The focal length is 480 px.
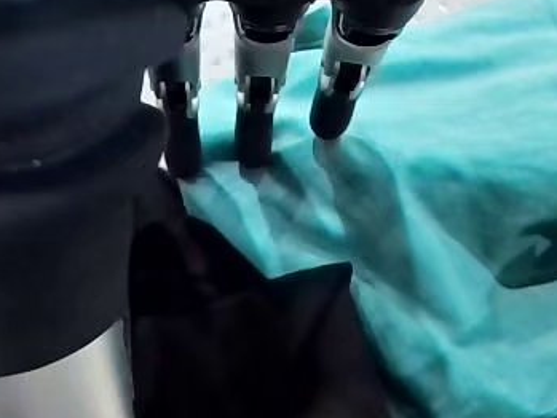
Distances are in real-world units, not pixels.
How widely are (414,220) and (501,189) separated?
28 mm

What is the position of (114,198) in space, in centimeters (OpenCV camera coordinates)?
(-2.1, -0.1, 6.1)

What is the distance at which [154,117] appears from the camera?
64 millimetres

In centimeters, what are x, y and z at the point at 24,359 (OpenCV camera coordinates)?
(-3.4, 2.0, 6.4)

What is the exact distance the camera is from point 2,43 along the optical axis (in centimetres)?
4.3

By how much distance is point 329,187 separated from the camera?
0.561 feet

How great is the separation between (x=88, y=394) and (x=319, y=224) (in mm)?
111

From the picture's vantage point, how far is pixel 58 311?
0.062 m

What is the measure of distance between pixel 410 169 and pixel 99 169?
0.403 feet

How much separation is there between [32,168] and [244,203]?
0.391 ft

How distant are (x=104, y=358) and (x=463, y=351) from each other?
0.122 metres

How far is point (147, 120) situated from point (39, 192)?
0.016 m

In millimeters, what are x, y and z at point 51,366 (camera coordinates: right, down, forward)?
(-30, 21, 64)

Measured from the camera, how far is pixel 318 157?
0.173 meters

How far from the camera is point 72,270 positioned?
61 millimetres

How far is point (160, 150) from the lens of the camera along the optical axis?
0.213 feet

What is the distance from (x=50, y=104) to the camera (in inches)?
1.93

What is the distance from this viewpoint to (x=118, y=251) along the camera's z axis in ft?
0.215
